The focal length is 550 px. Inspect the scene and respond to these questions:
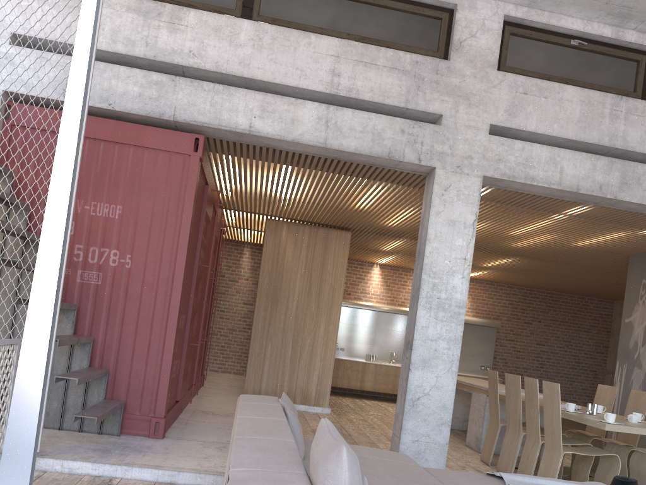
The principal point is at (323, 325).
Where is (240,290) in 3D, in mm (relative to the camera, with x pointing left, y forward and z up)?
(2003, 13354, 862)

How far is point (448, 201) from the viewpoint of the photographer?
5.84 meters

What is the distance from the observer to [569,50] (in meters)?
6.12

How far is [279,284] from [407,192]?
10.6ft

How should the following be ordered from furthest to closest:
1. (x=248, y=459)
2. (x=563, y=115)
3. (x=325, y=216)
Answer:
1. (x=325, y=216)
2. (x=563, y=115)
3. (x=248, y=459)

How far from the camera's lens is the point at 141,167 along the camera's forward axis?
18.2ft

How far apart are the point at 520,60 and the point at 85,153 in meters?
4.69

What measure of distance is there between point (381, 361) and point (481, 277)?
3240mm

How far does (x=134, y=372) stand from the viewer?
5546mm

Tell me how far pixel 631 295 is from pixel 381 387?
5.66 metres

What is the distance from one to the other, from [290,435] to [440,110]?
4285 mm

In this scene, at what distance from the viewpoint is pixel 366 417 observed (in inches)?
387

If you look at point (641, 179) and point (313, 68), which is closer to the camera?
point (313, 68)

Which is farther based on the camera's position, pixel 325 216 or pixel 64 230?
pixel 325 216

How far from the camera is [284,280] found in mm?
9516

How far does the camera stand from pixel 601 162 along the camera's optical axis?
6056 millimetres

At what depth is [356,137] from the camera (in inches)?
225

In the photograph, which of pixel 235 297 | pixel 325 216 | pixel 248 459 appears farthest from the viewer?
pixel 235 297

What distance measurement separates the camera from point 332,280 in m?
9.62

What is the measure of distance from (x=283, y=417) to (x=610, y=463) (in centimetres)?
382

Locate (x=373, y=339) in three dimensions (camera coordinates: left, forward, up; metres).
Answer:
(-1.23, 13.35, -0.33)

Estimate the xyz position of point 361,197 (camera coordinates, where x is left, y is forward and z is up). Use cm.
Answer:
(-52, 747, 174)
